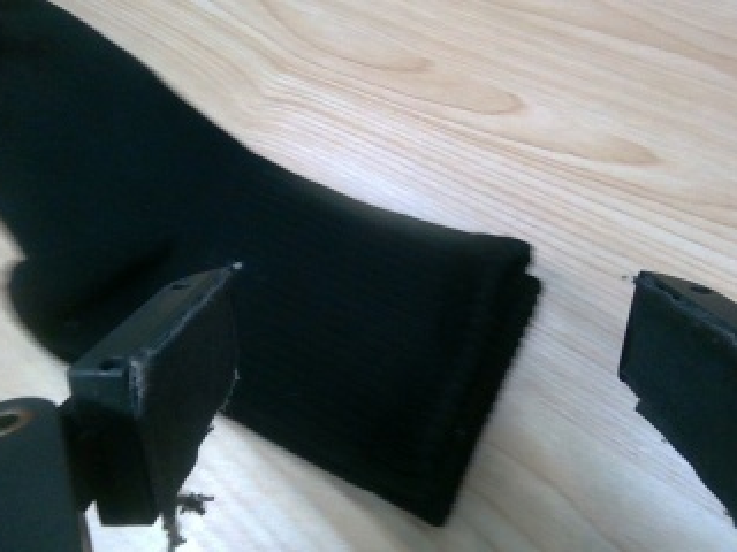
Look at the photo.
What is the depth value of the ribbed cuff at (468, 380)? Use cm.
13.9 centimetres

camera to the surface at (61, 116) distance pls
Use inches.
8.2 inches

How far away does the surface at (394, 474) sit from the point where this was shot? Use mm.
131 millimetres

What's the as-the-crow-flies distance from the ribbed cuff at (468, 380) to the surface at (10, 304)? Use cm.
16.0 centimetres

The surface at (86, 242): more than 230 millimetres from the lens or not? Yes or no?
no

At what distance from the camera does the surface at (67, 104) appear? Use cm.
21.1 centimetres

